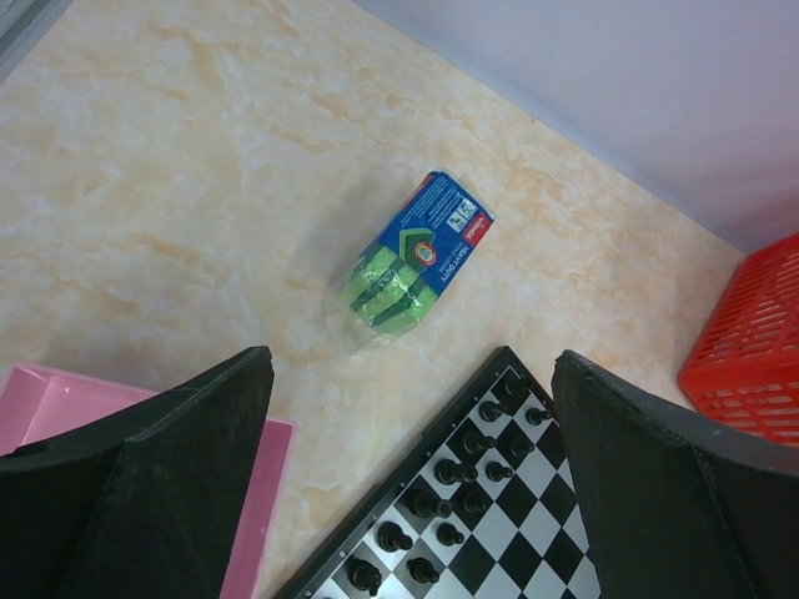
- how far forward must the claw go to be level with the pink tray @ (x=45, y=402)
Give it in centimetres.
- 5.9 cm or so.
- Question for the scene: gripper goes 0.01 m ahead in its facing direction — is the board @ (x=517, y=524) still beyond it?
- Yes
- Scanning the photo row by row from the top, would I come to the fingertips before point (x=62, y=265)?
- No.
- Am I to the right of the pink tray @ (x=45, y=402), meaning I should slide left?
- Yes
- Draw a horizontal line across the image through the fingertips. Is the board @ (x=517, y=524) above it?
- No.
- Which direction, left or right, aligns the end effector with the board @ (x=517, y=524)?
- The board @ (x=517, y=524)? right.
